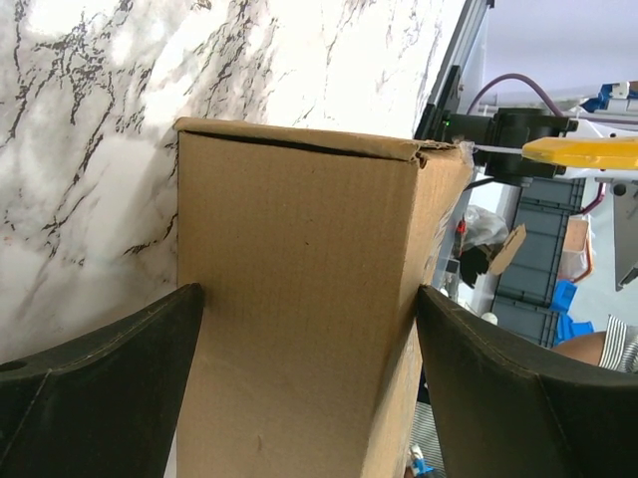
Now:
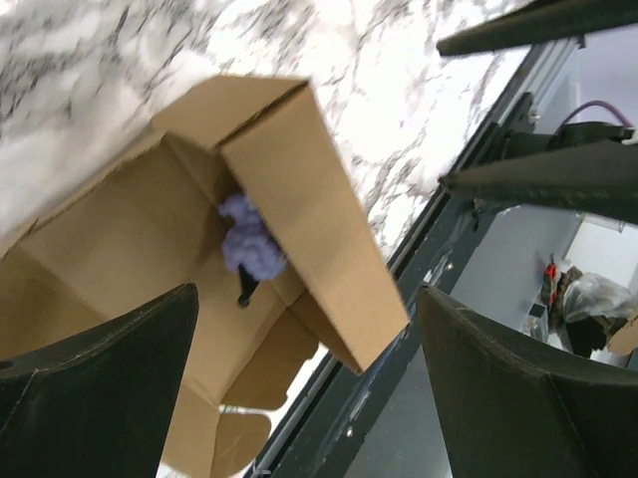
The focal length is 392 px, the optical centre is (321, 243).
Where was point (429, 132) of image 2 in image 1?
hidden
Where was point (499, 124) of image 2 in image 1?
[435, 105]
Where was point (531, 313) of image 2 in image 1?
[447, 269]
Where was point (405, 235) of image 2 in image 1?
hidden
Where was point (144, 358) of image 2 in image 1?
on the gripper
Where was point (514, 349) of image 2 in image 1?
on the gripper
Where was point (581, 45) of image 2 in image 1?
[491, 5]
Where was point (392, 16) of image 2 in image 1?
[359, 8]
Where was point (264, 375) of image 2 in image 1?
out of view
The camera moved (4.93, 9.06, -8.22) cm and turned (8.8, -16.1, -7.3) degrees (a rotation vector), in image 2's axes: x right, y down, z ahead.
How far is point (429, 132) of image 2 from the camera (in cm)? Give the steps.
Match in image 1: hidden, so can't triangulate
Estimated depth ≈ 41.0 cm
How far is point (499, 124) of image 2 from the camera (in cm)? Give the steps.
Match in image 1: (435, 105)
Lens distortion: small
With the camera's turn undone = (435, 105) rotated by (-8.8, 16.1, 7.3) degrees = (576, 180)
Disparity in x = 576 - 499 = 77 px
Pixels from centre = 576 - 321 = 255 px
Depth = (focal length · move right - pixels from centre · move ahead) / disparity = (392 · 4.93 - 255 · (-8.22)) / 77 = (1932.56 - (-2096.1)) / 77 = 4028.66 / 77 = 52.3 cm
